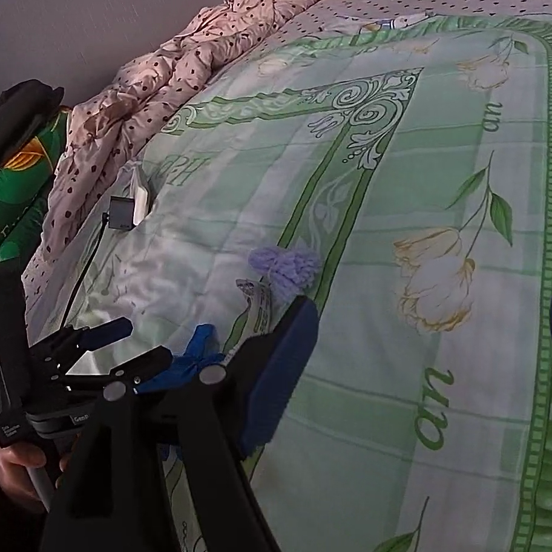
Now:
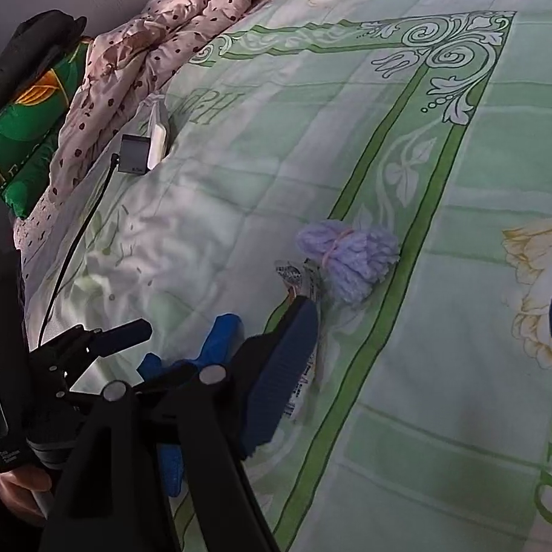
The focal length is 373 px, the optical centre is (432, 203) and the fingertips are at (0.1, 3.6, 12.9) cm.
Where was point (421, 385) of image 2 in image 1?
[336, 353]
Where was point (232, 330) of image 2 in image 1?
[208, 335]
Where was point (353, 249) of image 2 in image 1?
[286, 262]
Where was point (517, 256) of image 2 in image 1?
[402, 258]
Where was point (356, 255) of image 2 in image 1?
[288, 266]
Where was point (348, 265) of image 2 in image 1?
[284, 274]
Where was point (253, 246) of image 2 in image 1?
[222, 274]
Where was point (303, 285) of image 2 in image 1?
[256, 295]
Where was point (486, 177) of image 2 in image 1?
[385, 206]
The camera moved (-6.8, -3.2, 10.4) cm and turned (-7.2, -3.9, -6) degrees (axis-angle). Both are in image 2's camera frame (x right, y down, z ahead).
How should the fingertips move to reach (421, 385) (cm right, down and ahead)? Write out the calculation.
In image 1: (336, 353)
Lens distortion: large, but it mostly cancels out here
Corrected for the turn = (336, 353) rotated by (7.2, 3.9, 6) degrees = (354, 290)
Shift in y = 290 - 385 = -95 px
Pixels from centre = 290 - 203 = 87 px
Depth = (focal length * move down - pixels from centre * move ahead) / shift = (373 * (-3.2) - 87 * 10.4) / (-95) = (-1193.6 - 904.8) / (-95) = -2098.4 / (-95) = 22.1 cm
Right of the camera ~ -0.7 cm
Down from the camera ~ 11.8 cm
Offset = (right, down, depth) - fingertips = (-0.7, 11.8, 22.1) - (0.1, 3.6, 12.9) = (-0.8, 8.2, 9.2) cm
Between the fingers? no
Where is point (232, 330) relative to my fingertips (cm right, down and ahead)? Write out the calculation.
In image 1: (208, 335)
Lens distortion: large, but it mostly cancels out here
Corrected for the turn = (208, 335) rotated by (7.2, 3.9, 6) degrees = (238, 260)
Shift in y = 260 - 330 = -70 px
Pixels from centre = 260 - 203 = 57 px
Depth = (focal length * move down - pixels from centre * move ahead) / shift = (373 * (-3.2) - 57 * 10.4) / (-70) = (-1193.6 - 592.8) / (-70) = -1786.4 / (-70) = 25.5 cm
Right of the camera ~ -16.1 cm
Down from the camera ~ 10.2 cm
Offset = (right, down, depth) - fingertips = (-16.1, 10.2, 25.5) - (0.1, 3.6, 12.9) = (-16.2, 6.6, 12.6) cm
Between the fingers? no
